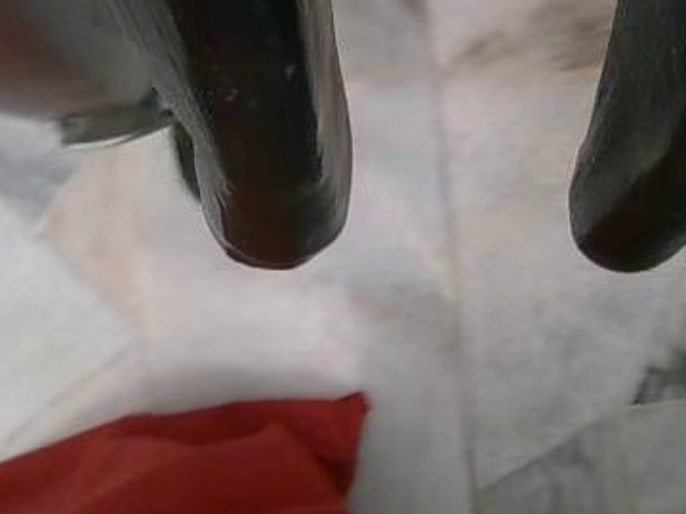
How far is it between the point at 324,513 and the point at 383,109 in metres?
0.324

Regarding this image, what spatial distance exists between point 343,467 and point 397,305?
0.138m

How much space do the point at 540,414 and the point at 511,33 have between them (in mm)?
326

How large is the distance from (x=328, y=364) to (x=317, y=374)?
0.041 feet

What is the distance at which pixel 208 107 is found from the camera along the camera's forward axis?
0.064 m

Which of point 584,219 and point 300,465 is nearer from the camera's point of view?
point 584,219

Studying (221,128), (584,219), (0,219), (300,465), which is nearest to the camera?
(221,128)

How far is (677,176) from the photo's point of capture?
0.075 meters

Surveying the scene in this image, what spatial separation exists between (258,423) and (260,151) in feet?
1.835

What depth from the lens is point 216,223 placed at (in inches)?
3.46

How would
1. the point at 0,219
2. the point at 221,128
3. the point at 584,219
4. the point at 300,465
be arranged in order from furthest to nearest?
1. the point at 0,219
2. the point at 300,465
3. the point at 584,219
4. the point at 221,128

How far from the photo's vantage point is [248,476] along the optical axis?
48.7cm

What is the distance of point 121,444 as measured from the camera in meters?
0.542

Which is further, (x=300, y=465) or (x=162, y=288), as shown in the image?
(x=162, y=288)

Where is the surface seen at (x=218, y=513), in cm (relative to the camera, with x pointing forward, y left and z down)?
(44.2, 7.2, 14.8)

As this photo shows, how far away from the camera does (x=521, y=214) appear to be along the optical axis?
63.0 centimetres

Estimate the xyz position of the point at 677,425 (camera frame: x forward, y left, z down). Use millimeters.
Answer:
(634, -291, 147)

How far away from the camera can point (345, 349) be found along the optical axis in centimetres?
63.5

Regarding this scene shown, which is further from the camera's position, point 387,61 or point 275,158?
point 387,61

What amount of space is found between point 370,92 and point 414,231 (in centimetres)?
12.3

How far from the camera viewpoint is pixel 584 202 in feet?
0.335

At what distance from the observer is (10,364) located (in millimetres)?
631

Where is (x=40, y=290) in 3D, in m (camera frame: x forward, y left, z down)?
(0.629, 0.244, 0.027)
